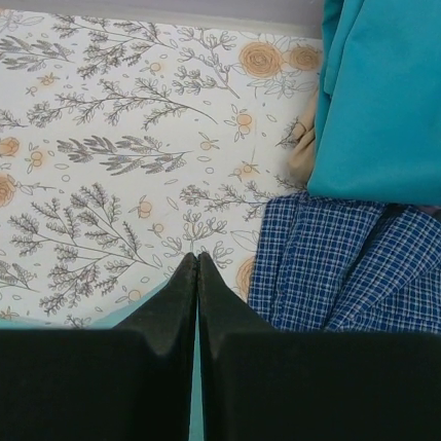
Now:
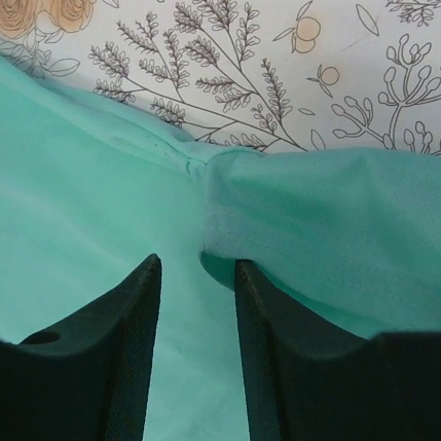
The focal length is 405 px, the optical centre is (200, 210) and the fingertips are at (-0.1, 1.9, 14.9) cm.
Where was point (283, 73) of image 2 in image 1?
[135, 227]
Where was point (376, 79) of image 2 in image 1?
[180, 228]
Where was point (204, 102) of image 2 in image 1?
[90, 244]
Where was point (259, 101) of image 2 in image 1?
[123, 242]
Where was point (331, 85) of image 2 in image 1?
[160, 232]
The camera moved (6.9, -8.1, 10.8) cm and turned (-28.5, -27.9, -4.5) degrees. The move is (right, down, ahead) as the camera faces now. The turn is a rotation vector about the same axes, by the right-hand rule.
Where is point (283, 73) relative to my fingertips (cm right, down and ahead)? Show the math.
Same point in image 1: (135, 227)
Lens distortion: small
Without the rotation = (135, 227) rotated by (28.5, 27.9, 4.5) degrees = (355, 5)
Parallax in x = 355 − 283 = 72 px
Pixels from centre = 355 − 200 = 155 px
Depth = (focal length × move right − pixels from centre × move ahead) / parallax = (405 × 6.9 − 155 × 10.8) / 72 = (2794.5 − 1674) / 72 = 1120.5 / 72 = 15.6 cm
Right of the camera = (x − centre x) × depth / focal length = (283 − 200) × 15.6 / 405 = 3.2 cm
Down from the camera = (y − centre y) × depth / focal length = (73 − 210) × 15.6 / 405 = -5.3 cm
Offset = (right, down, depth) − fingertips = (3.2, -5.3, 15.6) − (-0.1, 1.9, 14.9) = (3.3, -7.2, 0.7) cm
Between the fingers? no
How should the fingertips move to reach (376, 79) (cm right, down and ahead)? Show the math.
Same point in image 1: (180, 228)
Lens distortion: small
Without the rotation = (180, 228) rotated by (28.5, 27.9, 4.5) degrees = (413, 5)
Parallax in y = 5 − 79 = -74 px
Pixels from centre = 5 − 210 = -205 px
Depth = (focal length × move down − pixels from centre × move ahead) / parallax = (405 × (-8.1) − (-205) × 10.8) / (-74) = (-3280.5 − (-2214)) / (-74) = -1066.5 / (-74) = 14.4 cm
Right of the camera = (x − centre x) × depth / focal length = (376 − 200) × 14.4 / 405 = 6.3 cm
Down from the camera = (y − centre y) × depth / focal length = (79 − 210) × 14.4 / 405 = -4.7 cm
Offset = (right, down, depth) − fingertips = (6.3, -4.7, 14.4) − (-0.1, 1.9, 14.9) = (6.4, -6.6, -0.5) cm
Between the fingers? no
